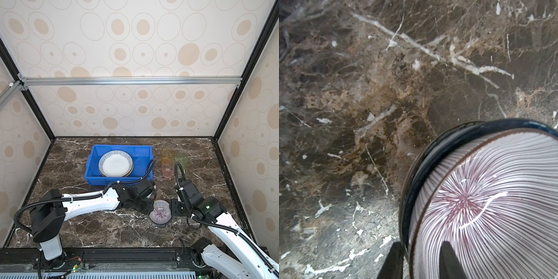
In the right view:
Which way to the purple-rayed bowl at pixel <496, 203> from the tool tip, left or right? Right
